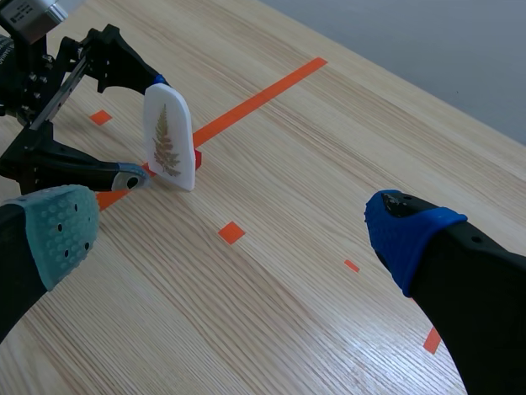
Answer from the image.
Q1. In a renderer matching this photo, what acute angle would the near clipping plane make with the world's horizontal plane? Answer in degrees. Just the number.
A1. 35

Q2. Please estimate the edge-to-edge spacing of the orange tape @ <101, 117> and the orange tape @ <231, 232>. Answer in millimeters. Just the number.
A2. 196

